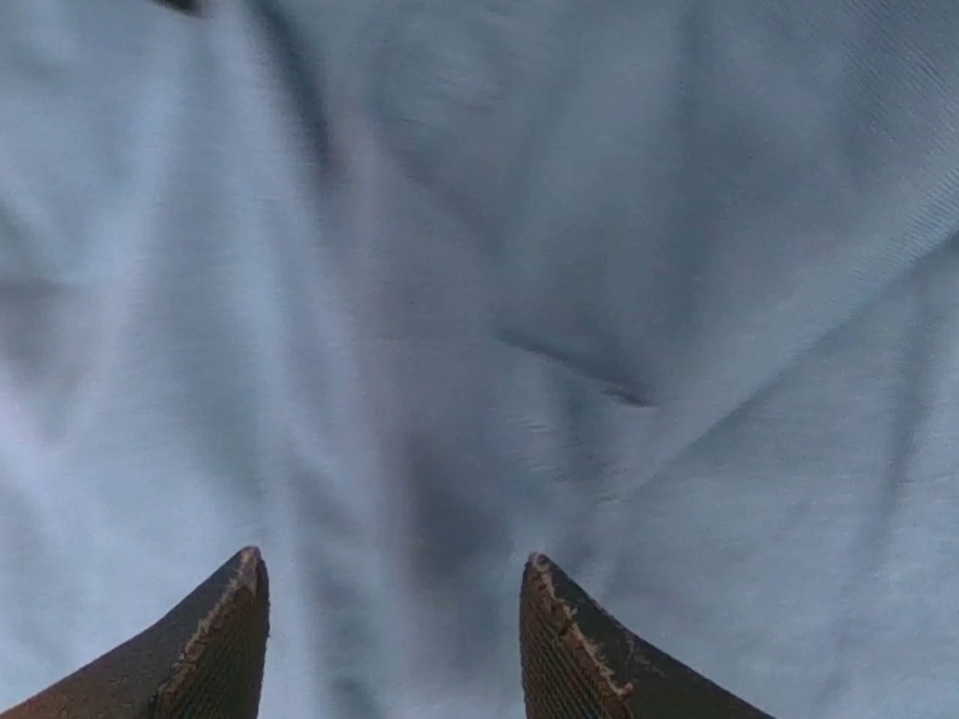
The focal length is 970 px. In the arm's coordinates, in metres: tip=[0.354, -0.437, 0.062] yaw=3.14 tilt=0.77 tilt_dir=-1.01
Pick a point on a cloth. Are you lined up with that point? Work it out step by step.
Cloth: at (722, 251)
Going straight down, the gripper lands at: (494, 504)
Error right in the picture: about 0.039 m
Error up in the picture: about 0.049 m
Picture right, in the arm's axes = (cos(yaw), sin(yaw)) = (cos(3.14), sin(3.14)) = (-1.000, 0.002)
Picture up, in the arm's axes = (-sin(yaw), cos(yaw)) = (-0.002, -1.000)
Move = error right * picture right + error up * picture up = 0.039 * (-1.000, 0.002) + 0.049 * (-0.002, -1.000) = (-0.039, -0.049) m
New position = tip + move = (0.354, -0.437) + (-0.039, -0.049) = (0.315, -0.486) m
Distance to move = sqrt((-0.039)^2 + (-0.049)^2) = 0.063 m
Lined up (within 0.02 m)? 0.063 >= 0.02, so no
